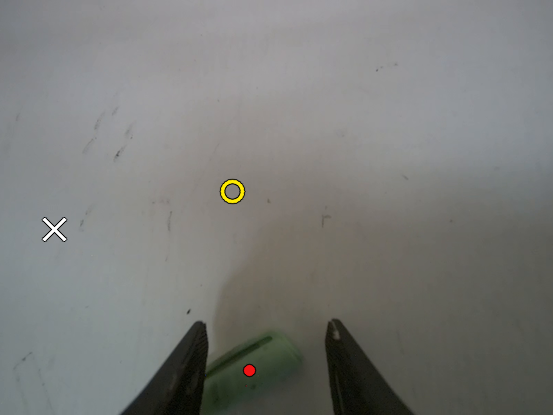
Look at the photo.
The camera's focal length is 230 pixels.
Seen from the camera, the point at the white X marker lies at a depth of 12.9 cm.
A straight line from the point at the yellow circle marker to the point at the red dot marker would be 7.6 cm long.
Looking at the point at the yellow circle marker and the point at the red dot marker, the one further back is the point at the yellow circle marker.
